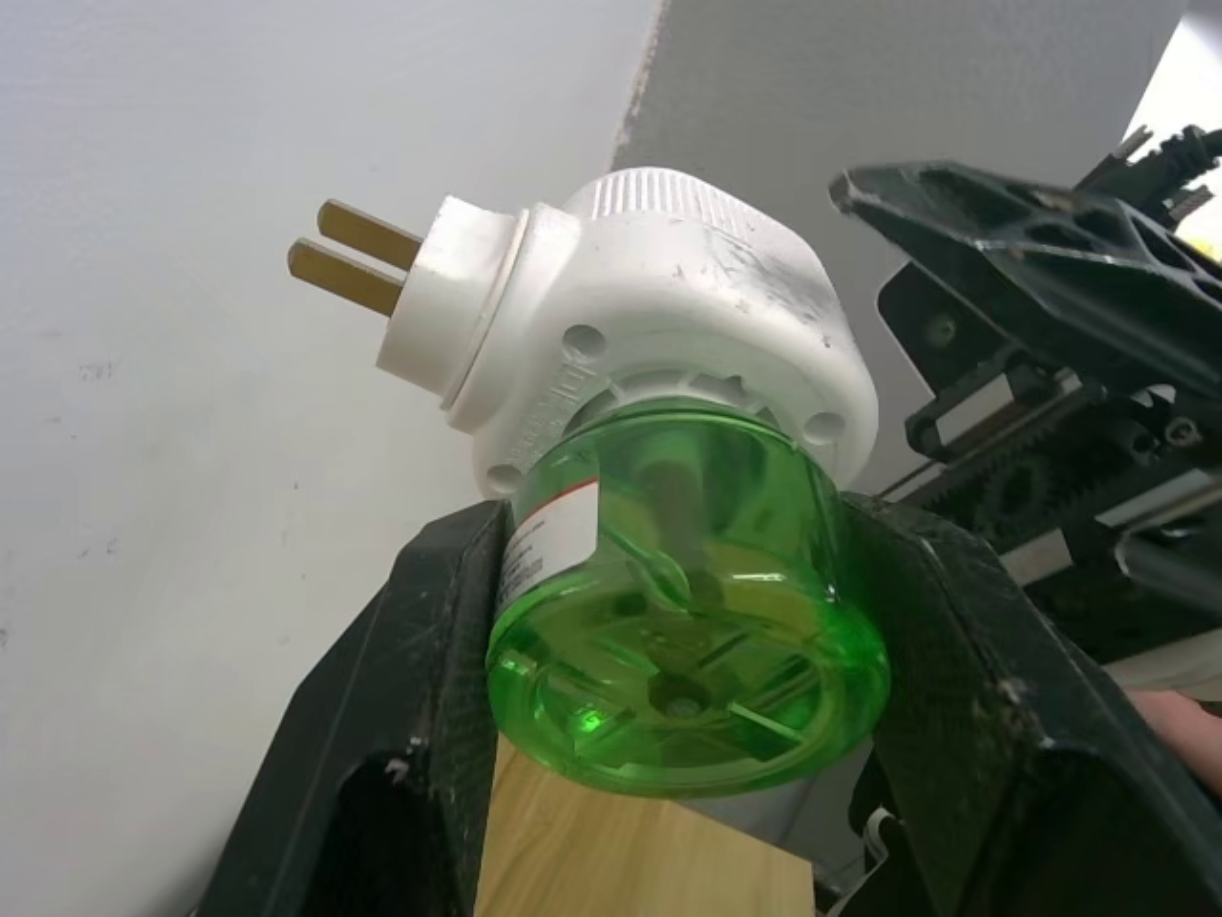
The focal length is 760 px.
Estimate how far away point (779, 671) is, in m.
0.074
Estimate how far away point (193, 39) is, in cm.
23.9
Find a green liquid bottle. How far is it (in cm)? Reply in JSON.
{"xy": [680, 650], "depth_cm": 7.3}
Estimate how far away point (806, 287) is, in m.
0.103
